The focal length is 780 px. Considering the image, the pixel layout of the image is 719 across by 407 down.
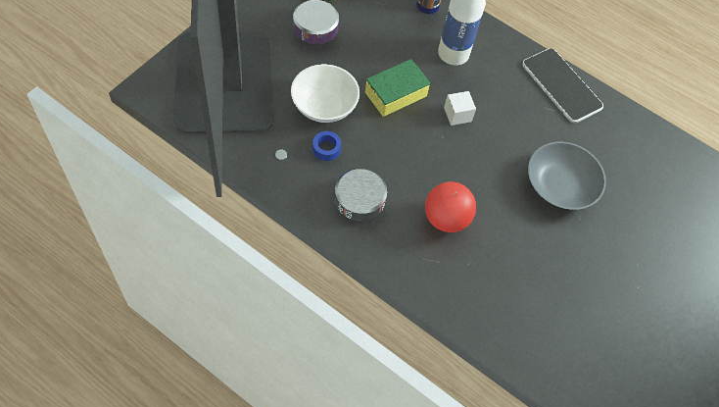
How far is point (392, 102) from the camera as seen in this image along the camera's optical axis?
4.436 feet

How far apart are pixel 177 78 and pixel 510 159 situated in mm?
602

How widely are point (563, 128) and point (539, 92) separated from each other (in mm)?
87

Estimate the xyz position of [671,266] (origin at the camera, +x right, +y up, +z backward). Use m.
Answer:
(0.514, -0.103, -1.275)

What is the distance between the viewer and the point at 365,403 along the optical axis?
1.23 m

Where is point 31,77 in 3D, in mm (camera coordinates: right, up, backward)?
(-957, 367, -2277)

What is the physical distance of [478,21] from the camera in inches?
53.40

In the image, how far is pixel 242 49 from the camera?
141.2cm

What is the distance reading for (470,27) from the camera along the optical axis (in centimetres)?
136.0

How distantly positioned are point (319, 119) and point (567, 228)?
0.46 m

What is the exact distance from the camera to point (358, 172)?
1.27m

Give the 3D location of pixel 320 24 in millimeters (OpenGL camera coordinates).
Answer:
(-71, 329, -1424)

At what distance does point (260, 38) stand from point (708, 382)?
95.1 cm

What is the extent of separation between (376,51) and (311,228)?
0.39 m

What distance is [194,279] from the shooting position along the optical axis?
4.447 ft

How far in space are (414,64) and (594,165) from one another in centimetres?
36.0

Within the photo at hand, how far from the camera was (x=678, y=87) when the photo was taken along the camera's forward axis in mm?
2455

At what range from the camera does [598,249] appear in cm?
128.0
